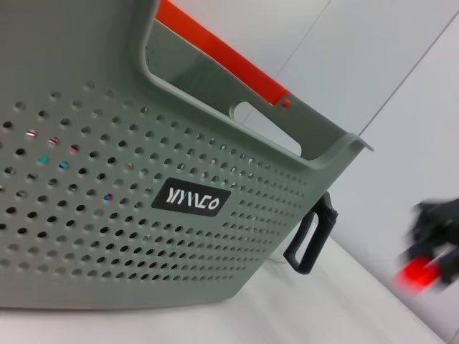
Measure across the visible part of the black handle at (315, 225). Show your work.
Real size ≈ 10.1 cm
Edge pixels: (293, 268), (330, 197)
Size in pixels = √((330 - 293)² + (268 - 197)²) = 80 px
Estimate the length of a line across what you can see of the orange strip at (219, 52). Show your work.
Real size ≈ 2.1 cm
Edge pixels: (215, 59), (226, 44)
Size in pixels = √((226 - 215)² + (59 - 44)²) = 19 px
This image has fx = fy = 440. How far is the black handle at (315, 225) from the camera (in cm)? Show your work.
Depth = focal length × real size / size in pixels = 440 × 10.1 / 80 = 55.5 cm
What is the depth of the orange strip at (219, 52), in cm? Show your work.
Depth = focal length × real size / size in pixels = 440 × 2.1 / 19 = 48.6 cm
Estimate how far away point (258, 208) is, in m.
0.322
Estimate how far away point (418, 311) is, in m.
0.860
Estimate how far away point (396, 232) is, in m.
0.897
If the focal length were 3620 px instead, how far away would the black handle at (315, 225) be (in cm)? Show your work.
Depth = focal length × real size / size in pixels = 3620 × 10.1 / 80 = 457.0 cm
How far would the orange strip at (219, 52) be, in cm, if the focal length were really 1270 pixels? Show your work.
Depth = focal length × real size / size in pixels = 1270 × 2.1 / 19 = 140.4 cm
